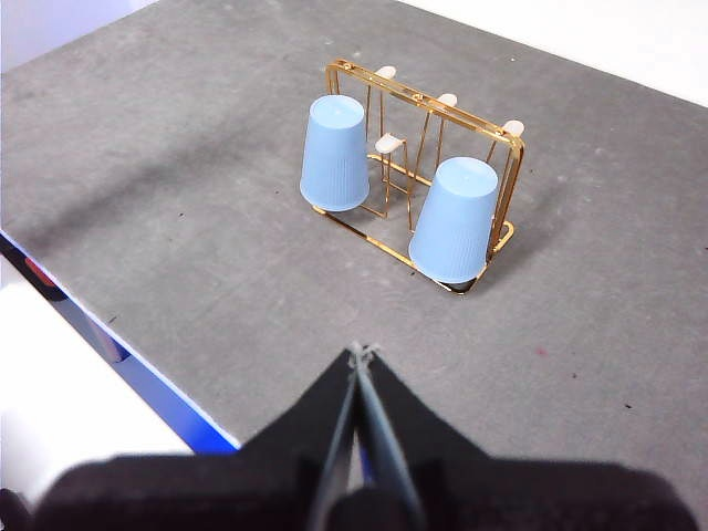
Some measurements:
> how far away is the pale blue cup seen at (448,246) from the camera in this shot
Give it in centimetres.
48 cm or so.
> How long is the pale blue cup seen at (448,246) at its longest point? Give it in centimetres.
12 cm, roughly.
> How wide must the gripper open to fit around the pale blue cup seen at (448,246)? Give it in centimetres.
I'd say 7 cm.
